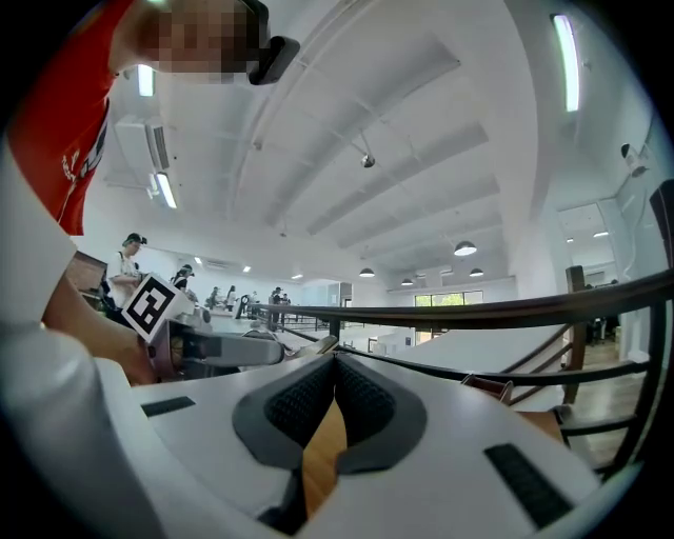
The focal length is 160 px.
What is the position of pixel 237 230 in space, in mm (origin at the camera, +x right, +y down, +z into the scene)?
(-3031, -1214, 4270)

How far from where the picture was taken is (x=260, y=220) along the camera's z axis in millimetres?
4596

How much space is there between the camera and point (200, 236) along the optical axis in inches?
144.76

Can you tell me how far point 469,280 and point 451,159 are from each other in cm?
517.3

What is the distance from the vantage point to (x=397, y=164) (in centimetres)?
283.8

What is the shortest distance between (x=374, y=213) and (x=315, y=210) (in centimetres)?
173.0

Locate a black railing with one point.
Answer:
(504, 311)

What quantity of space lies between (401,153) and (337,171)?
135.8 centimetres

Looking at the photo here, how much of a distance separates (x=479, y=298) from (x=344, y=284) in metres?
5.654

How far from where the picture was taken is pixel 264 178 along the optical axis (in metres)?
3.003

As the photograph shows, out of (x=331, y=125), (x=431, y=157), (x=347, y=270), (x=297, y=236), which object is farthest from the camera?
(x=347, y=270)

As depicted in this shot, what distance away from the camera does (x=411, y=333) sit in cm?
802.4

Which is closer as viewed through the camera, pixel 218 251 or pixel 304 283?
pixel 218 251

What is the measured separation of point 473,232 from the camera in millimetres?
4277

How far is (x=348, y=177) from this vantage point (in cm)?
326.4

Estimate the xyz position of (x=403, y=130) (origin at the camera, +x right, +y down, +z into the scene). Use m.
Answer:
(1.126, -2.392, 2.072)

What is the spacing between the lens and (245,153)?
6.945 feet

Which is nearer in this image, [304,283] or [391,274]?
[304,283]
